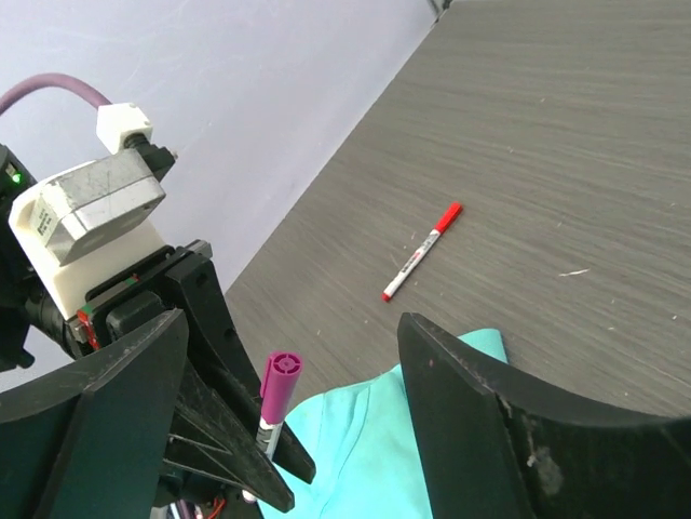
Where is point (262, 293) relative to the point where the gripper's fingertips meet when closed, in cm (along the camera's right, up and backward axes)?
(-10.6, -3.1, -54.1)

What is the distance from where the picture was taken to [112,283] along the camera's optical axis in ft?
0.65

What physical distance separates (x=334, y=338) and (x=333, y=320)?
2.6 cm

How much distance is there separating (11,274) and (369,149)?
0.55m

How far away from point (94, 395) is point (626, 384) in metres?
0.40

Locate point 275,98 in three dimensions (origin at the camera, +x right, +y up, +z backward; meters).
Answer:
(-0.110, 0.250, -0.723)

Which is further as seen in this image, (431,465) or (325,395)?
(325,395)

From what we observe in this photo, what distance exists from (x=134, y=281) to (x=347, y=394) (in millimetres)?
323

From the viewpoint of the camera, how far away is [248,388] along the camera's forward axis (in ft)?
0.73

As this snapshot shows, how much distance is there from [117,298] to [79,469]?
13.1 cm

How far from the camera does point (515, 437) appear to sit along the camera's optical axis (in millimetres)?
71

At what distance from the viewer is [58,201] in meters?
0.15

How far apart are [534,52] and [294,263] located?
414 mm

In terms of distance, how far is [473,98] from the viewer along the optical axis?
632 millimetres

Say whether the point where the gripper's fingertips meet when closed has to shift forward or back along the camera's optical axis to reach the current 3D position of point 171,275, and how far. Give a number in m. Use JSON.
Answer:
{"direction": "forward", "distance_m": 0.059}

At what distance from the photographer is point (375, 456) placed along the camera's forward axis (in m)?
0.42

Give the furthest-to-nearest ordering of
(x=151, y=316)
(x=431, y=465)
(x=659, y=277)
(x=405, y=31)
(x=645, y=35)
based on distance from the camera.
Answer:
(x=405, y=31) → (x=645, y=35) → (x=659, y=277) → (x=151, y=316) → (x=431, y=465)

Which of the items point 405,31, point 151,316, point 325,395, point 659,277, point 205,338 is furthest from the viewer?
point 405,31

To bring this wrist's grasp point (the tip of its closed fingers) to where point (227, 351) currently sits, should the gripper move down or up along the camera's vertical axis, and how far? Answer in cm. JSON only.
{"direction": "down", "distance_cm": 2.5}

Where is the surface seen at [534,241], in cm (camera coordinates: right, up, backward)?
(18.5, 1.7, -48.1)

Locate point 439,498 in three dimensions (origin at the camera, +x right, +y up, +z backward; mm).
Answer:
(21, -54, -107)

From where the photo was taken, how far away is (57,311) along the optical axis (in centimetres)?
23.9

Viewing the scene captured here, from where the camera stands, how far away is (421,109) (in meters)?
0.68

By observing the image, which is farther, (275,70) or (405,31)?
(405,31)

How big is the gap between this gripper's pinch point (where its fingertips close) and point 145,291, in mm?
86

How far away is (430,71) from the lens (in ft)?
2.34

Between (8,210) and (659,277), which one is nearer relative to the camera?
(8,210)
